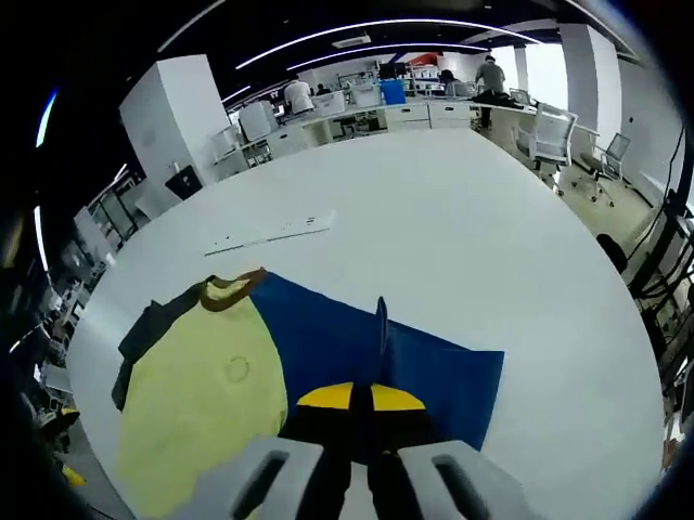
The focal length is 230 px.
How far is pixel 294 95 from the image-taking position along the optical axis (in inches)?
120.03

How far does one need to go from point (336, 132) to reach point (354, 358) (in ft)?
14.60

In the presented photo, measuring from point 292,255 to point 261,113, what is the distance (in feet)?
7.17

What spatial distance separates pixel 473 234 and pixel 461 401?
0.21 metres

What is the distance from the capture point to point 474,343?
0.18 meters

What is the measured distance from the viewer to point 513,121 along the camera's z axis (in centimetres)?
177.2

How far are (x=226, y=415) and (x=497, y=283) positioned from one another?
31.9cm

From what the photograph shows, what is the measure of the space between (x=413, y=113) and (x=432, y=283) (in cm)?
203.3

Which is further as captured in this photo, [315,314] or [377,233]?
[377,233]

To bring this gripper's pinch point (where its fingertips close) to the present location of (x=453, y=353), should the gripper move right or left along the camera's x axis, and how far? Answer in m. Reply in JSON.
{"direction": "right", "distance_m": 0.071}

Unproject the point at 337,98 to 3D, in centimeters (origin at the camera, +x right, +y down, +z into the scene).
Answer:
(-18.3, -162.6, 156.9)

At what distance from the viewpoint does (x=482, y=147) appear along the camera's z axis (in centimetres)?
49.4

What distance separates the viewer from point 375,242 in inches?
12.04

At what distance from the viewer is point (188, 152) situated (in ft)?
5.65

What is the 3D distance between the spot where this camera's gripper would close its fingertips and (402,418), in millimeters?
54

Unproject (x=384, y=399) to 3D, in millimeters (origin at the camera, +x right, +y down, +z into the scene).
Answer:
(11, 53, 89)

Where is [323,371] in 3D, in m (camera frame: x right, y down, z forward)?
(-0.031, 0.082, 0.190)

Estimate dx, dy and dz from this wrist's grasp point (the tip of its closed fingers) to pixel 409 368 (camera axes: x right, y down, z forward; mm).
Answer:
(30, 18, 44)

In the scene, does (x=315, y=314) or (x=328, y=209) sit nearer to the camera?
(x=315, y=314)

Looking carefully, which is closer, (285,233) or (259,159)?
(285,233)

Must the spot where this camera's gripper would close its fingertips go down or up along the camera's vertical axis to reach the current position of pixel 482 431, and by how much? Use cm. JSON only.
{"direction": "down", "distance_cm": 6.0}

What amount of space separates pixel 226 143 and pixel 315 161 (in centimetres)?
201.7

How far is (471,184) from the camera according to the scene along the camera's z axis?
364 mm

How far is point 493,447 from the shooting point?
0.377 ft

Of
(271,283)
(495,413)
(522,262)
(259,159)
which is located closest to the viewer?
(495,413)

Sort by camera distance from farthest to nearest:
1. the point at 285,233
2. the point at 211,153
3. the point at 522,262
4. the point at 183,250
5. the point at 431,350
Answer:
the point at 211,153 → the point at 183,250 → the point at 285,233 → the point at 522,262 → the point at 431,350

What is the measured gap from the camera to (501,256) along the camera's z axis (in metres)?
0.24
